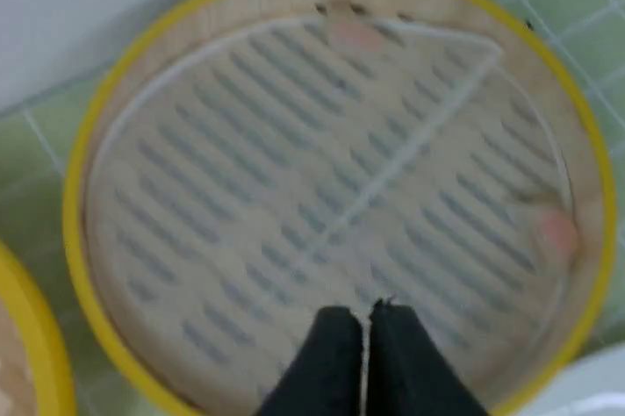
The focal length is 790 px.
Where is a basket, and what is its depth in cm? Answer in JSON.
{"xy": [77, 202], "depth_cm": 35.7}
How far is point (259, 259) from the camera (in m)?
0.384
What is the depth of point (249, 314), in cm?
37.3
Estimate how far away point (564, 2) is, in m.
0.489
